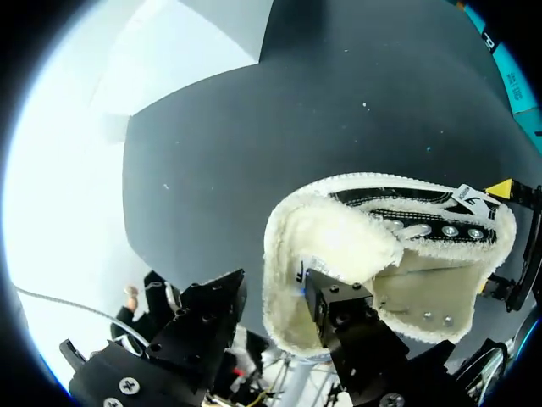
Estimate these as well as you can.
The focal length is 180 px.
**Question:** From where this photo was taken, how far away is the spot at pixel <237, 222>, in millimetres?
**Answer:** 205 mm

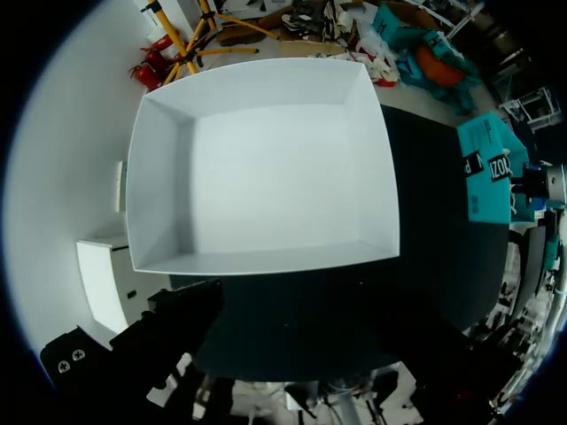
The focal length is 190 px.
**Question:** From where this photo was taken, how far away is the spot at pixel <314, 207>, in millimetres?
**Answer:** 341 mm

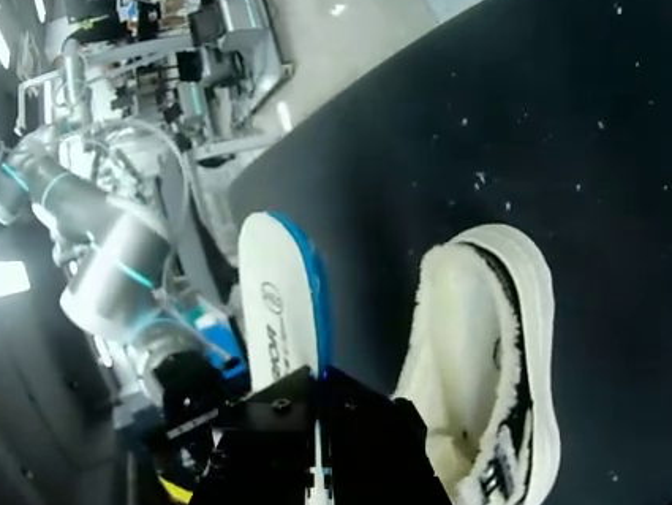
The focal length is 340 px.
**Question:** From where this photo was taken, how far away is the spot at pixel <582, 92>, in millimetres?
**Answer:** 121 mm

